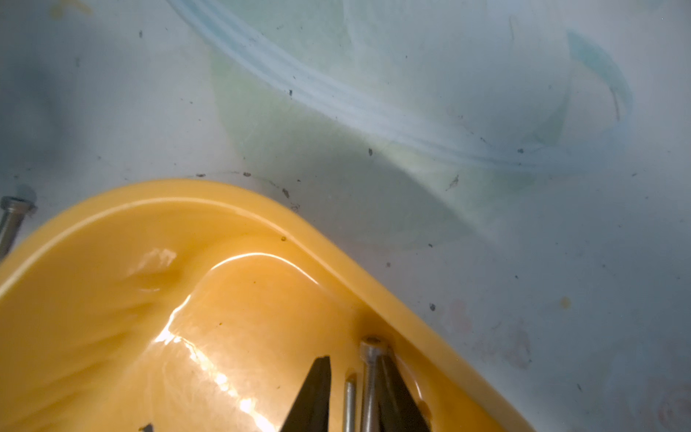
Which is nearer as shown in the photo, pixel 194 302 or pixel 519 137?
pixel 194 302

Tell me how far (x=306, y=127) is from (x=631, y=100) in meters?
0.191

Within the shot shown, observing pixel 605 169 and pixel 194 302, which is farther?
pixel 605 169

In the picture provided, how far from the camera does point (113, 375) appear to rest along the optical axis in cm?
10.9

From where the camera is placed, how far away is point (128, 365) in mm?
110

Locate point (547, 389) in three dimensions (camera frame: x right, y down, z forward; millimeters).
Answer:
(107, 86, 128)

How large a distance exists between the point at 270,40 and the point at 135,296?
134 millimetres

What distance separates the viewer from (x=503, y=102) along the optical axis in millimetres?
143

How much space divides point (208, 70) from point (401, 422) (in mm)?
166

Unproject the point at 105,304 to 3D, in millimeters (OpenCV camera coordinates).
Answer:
(-89, 31, 91)

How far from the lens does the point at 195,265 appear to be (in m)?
0.112

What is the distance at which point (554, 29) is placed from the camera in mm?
150

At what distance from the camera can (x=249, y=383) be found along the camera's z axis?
0.116 meters

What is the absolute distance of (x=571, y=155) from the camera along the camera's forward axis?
0.466 feet

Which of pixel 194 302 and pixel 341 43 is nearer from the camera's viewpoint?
pixel 194 302

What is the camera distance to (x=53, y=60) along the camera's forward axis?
129mm

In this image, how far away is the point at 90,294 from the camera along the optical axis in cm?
8.2

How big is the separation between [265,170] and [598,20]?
214 millimetres

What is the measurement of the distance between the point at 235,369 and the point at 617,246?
21.3cm

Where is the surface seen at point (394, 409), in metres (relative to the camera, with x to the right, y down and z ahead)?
(0.013, 0.049, 0.065)

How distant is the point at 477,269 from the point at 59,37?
0.805 ft
